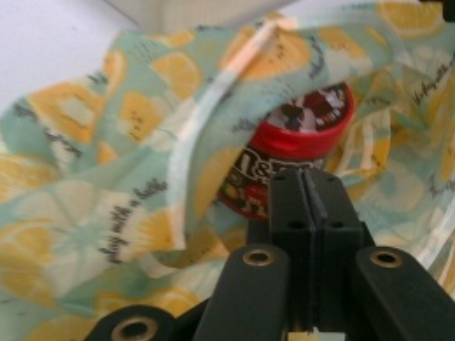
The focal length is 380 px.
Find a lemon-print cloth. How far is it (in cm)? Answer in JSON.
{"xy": [79, 228], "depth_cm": 12.0}
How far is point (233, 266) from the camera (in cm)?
7.3
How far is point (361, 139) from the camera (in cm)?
23.6
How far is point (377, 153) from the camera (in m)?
0.235
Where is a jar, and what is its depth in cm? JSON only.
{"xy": [294, 140], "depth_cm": 16.9}
